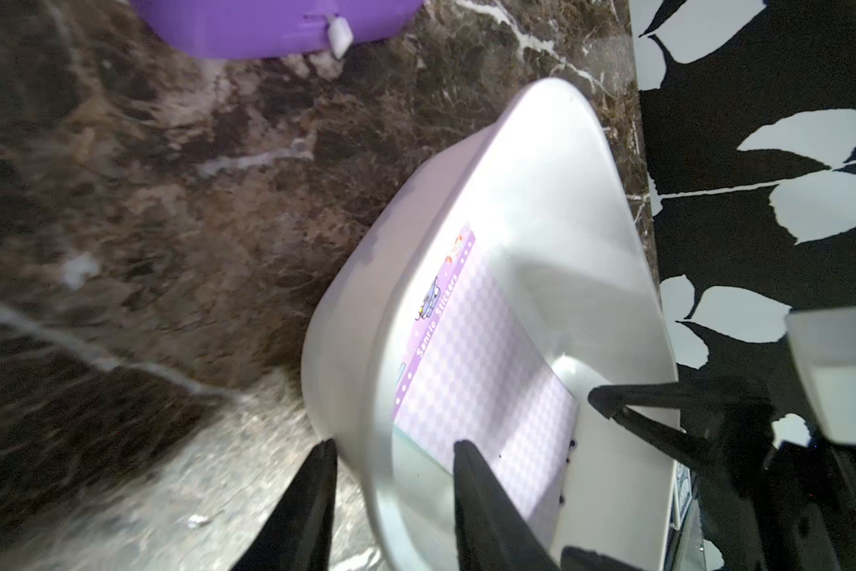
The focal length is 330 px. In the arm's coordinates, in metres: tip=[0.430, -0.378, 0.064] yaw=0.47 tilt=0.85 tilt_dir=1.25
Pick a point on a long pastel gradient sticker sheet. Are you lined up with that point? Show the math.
Long pastel gradient sticker sheet: at (479, 389)
Going straight down, the gripper lands at: (318, 414)
Error right in the picture ≈ 0.095 m
Error up in the picture ≈ -0.005 m (measured in the arm's xy plane; from this camera angle, the point appears above the landing spot)
Picture right, in the arm's axes = (cos(yaw), sin(yaw)) = (cos(0.47), sin(0.47)) = (0.892, 0.453)
Picture up, in the arm's axes = (-sin(yaw), cos(yaw)) = (-0.453, 0.892)
Move = error right × picture right + error up × picture up = 0.095 × (0.892, 0.453) + (-0.005) × (-0.453, 0.892) = (0.087, 0.039) m
Goal = tip + move = (0.430, -0.378) + (0.087, 0.039) = (0.517, -0.339) m
Distance to move = √(0.087² + 0.039²) = 0.095 m
Lined up (within 0.02 m)? 0.095 ≥ 0.02, so no
